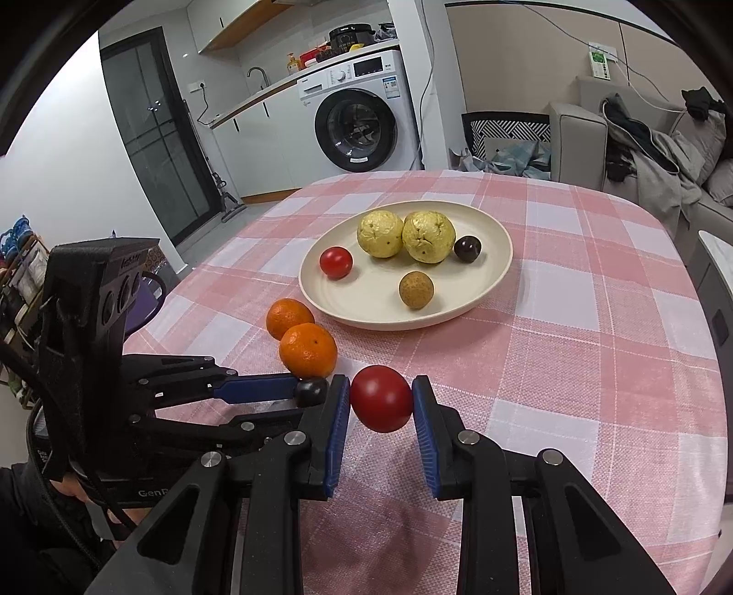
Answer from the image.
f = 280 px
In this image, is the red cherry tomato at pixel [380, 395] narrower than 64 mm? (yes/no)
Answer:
Yes.
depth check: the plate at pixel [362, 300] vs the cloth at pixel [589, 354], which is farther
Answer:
That's the plate.
